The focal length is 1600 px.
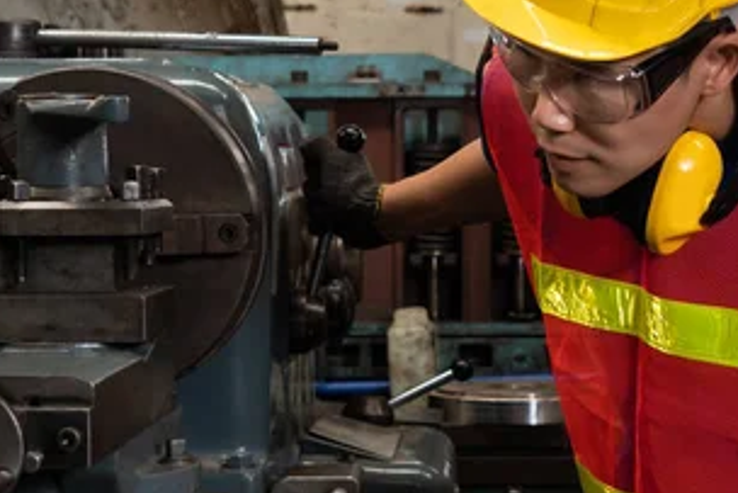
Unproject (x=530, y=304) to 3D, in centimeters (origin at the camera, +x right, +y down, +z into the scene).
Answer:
(30, 11, 294)

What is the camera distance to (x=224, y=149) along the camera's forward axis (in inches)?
49.6

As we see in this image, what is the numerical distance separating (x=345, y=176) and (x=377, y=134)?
4.05 ft

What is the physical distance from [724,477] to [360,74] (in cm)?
162

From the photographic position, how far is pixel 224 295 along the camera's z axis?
4.14 ft

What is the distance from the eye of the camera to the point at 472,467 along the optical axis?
2500 millimetres

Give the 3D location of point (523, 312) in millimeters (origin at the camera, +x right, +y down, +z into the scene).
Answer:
(285, 121, 2940)

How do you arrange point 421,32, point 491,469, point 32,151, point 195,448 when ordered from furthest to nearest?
point 421,32, point 491,469, point 195,448, point 32,151

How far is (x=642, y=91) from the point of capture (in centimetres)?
128

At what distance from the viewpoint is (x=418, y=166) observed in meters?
2.87

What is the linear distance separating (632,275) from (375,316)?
1437 millimetres

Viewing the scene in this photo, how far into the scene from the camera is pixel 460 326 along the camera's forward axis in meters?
2.86

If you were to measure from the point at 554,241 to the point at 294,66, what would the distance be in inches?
58.0

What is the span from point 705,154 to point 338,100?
5.41 feet

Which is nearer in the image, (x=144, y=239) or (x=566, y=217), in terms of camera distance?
(x=144, y=239)

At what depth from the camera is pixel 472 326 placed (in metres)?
2.87

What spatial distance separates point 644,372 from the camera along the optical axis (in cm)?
147

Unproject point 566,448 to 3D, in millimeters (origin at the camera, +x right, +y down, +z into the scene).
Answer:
(318, 324, 2555)

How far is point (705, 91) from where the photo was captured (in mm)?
1336

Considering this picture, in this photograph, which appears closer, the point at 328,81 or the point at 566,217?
the point at 566,217

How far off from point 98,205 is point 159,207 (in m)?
0.05

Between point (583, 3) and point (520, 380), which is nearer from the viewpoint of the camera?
point (583, 3)

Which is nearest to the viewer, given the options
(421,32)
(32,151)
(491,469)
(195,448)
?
(32,151)
